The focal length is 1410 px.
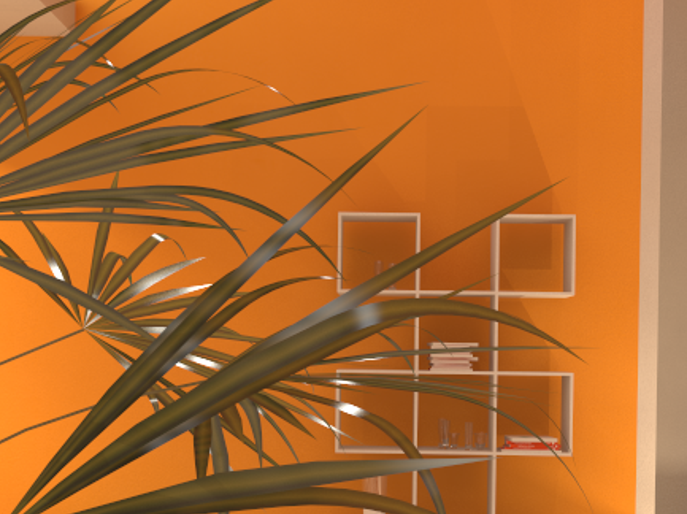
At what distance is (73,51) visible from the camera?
24.8ft

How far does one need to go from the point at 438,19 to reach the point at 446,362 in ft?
6.01

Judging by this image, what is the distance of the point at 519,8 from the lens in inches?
295

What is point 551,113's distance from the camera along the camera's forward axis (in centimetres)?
746

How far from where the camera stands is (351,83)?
7500 mm

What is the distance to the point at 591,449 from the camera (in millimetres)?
7329

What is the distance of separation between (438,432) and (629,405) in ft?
3.41

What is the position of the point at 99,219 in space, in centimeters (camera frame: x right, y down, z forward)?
(-34, -5, 197)

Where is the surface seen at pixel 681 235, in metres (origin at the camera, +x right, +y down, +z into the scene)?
(1.89, -0.12, 7.89)

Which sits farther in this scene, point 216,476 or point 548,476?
point 548,476

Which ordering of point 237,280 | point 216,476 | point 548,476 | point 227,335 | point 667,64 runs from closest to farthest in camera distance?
point 216,476, point 237,280, point 227,335, point 548,476, point 667,64

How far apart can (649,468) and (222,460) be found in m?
5.23

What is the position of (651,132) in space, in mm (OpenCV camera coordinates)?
(1612, -647, 7433)

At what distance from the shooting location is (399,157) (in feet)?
24.5

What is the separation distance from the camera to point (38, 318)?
746cm

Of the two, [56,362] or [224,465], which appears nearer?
[224,465]

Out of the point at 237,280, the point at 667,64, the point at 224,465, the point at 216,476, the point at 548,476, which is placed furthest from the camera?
the point at 667,64

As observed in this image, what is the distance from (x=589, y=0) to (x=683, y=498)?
2.77 m

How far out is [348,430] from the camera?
7.37m

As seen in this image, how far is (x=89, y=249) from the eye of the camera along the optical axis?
7.48 metres

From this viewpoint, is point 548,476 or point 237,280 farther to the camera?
point 548,476

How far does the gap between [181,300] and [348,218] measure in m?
4.03

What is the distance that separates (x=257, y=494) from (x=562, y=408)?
6179 millimetres
